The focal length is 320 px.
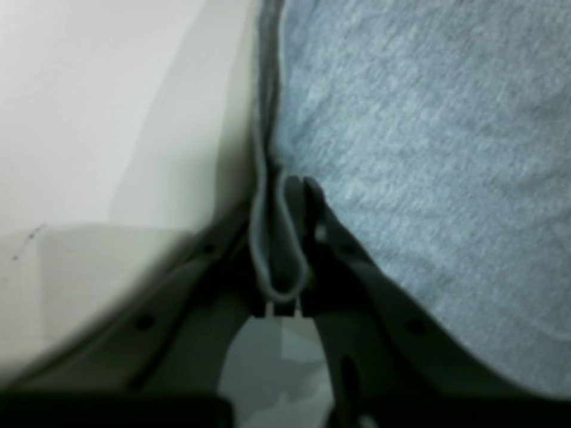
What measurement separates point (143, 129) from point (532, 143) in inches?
8.47

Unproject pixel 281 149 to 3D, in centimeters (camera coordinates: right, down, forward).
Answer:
(-0.2, -2.6, 13.1)

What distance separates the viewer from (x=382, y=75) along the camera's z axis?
0.455ft

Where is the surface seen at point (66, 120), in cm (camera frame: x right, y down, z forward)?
(-7.4, -3.2, 11.0)

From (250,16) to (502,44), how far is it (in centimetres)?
13.9

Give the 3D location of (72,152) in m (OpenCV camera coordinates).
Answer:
(-0.074, -0.021, 0.113)

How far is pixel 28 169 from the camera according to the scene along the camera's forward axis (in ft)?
0.356

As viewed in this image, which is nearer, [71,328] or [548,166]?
[71,328]

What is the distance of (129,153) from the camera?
121 millimetres

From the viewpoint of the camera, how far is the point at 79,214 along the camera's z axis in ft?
0.389

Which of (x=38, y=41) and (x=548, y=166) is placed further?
(x=548, y=166)

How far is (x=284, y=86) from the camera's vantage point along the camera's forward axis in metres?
0.126

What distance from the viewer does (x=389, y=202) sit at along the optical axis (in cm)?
15.5

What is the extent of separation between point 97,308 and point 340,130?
0.124m

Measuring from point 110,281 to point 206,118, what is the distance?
2.99 inches

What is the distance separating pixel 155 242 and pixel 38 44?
7.7cm

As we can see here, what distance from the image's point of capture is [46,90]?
0.346 ft

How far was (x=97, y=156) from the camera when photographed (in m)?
0.117

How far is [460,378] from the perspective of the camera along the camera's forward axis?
5.2 cm
